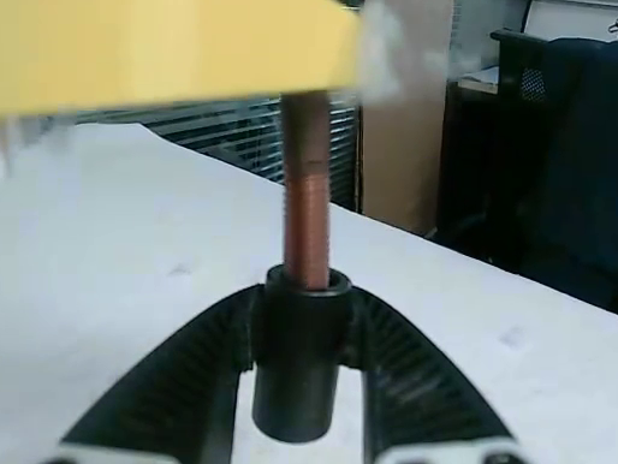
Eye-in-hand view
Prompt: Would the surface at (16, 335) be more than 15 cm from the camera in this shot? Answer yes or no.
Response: Yes

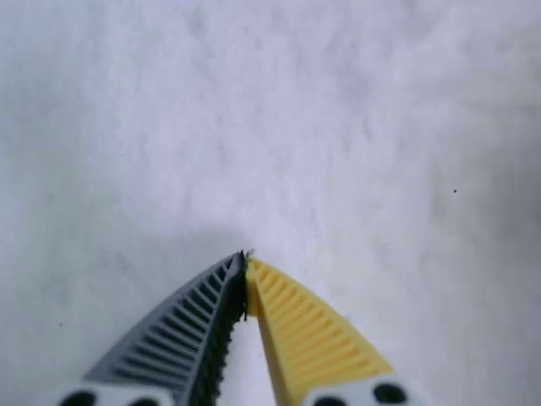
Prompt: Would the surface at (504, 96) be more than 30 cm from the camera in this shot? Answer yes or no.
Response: No

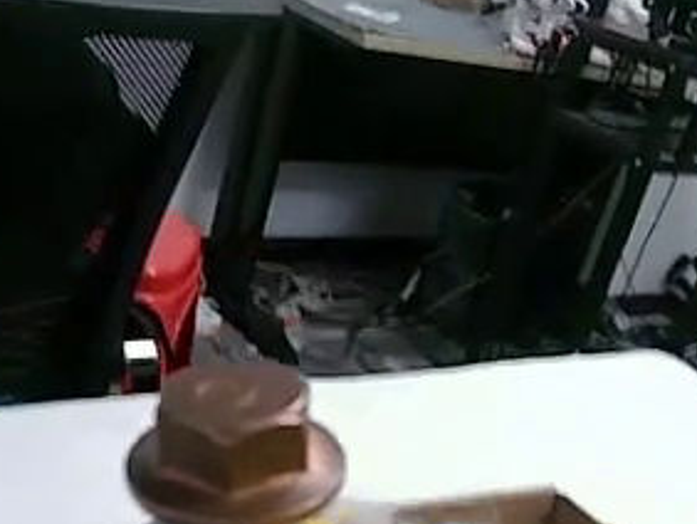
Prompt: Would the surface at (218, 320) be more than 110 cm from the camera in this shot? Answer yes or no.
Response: Yes

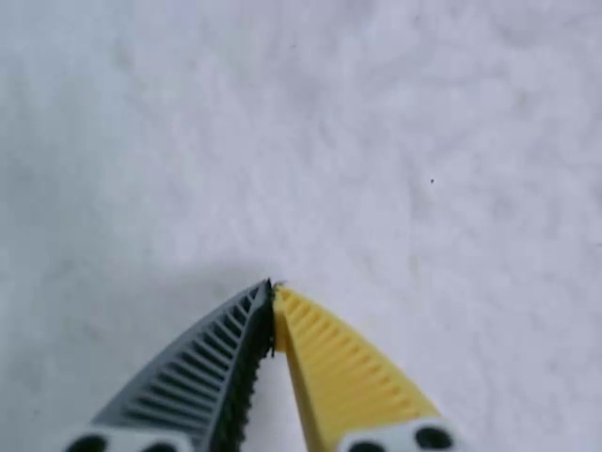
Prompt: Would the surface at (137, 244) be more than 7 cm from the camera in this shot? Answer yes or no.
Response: Yes

